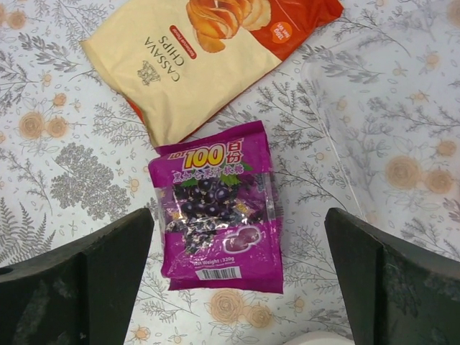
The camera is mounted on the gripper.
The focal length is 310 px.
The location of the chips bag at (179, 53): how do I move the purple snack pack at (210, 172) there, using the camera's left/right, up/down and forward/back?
Left: 47 mm, then up: 150 mm, then forward: 71 mm
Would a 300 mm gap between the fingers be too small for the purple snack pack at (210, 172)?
No
